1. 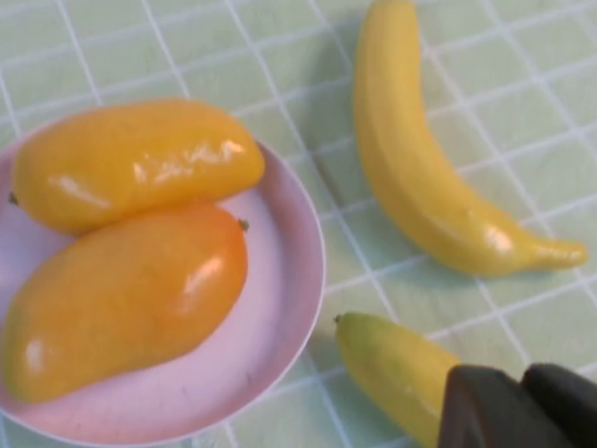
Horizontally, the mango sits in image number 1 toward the left.
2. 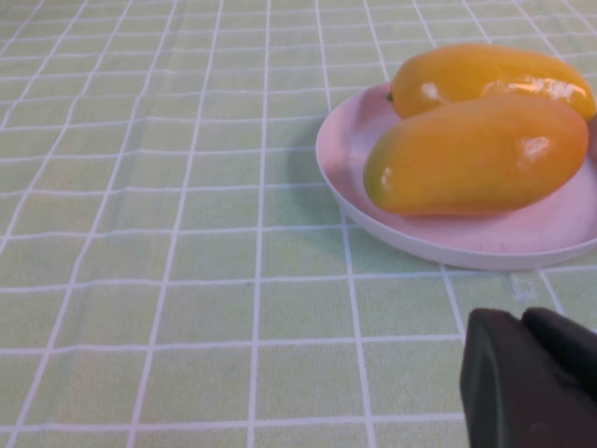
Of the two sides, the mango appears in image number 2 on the right.
